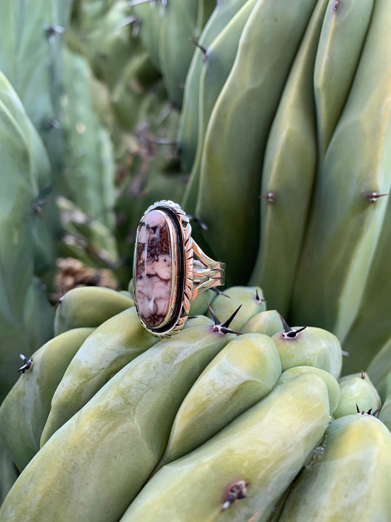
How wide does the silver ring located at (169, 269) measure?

about 2.2 cm

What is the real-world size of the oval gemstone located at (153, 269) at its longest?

about 2.8 cm

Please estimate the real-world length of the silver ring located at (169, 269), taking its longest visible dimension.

about 3.2 cm

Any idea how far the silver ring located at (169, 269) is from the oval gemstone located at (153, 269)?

about 0.4 cm

